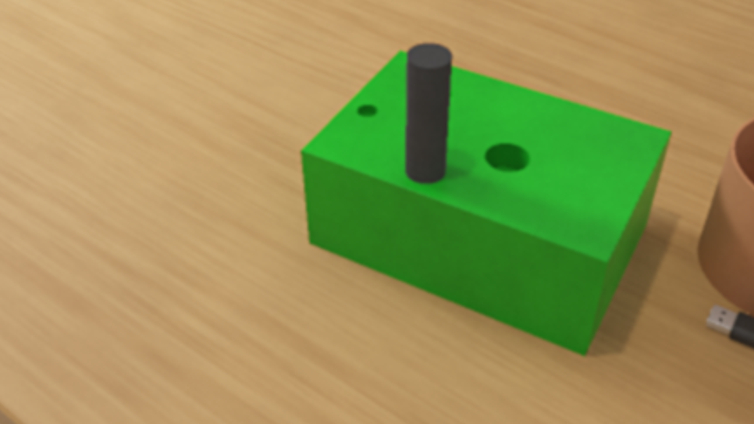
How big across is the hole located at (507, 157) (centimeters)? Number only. 2
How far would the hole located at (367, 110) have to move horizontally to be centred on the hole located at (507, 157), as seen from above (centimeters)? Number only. 8
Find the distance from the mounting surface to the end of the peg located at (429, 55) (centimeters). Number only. 7
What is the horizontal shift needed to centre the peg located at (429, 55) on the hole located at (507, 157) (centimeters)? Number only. 4
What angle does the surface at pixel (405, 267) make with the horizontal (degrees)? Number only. 90
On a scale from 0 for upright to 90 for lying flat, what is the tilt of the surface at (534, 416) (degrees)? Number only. 90
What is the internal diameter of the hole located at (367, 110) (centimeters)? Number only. 1
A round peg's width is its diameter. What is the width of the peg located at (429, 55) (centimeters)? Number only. 2
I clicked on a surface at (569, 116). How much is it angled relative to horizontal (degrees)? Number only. 0
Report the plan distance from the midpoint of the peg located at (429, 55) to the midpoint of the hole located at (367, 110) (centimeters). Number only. 6
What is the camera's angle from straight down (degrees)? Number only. 47
